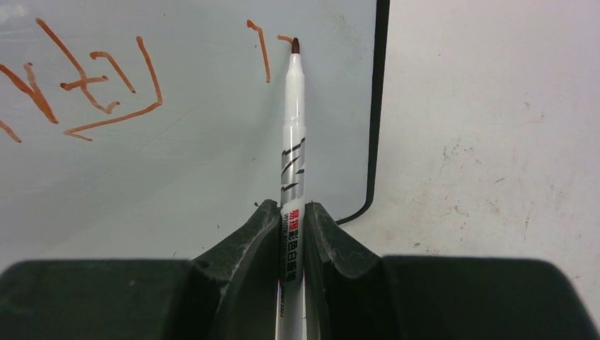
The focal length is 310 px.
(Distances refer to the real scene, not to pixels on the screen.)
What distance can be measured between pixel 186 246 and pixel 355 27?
0.567 feet

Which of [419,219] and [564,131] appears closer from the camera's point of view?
[419,219]

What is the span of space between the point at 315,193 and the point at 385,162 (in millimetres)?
103

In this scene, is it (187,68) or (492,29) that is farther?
(492,29)

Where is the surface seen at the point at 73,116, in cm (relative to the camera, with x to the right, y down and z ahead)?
(-8.7, -2.1, 11.9)

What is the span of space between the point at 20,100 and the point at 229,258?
10.0cm

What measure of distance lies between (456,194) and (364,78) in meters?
0.179

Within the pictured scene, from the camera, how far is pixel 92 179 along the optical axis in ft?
0.478

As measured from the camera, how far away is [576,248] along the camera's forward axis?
253 mm

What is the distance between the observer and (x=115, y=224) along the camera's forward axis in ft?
0.576

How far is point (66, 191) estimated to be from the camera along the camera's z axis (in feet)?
0.483

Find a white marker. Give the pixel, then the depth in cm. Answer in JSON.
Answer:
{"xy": [292, 142], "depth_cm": 12.3}

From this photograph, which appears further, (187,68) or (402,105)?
(402,105)

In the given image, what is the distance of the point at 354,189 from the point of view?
0.670 ft

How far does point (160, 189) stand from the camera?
163 millimetres

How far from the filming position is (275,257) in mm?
105

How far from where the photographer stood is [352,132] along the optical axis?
161mm

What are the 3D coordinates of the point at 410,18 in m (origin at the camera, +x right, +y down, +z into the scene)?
(0.117, -0.156, 0.315)
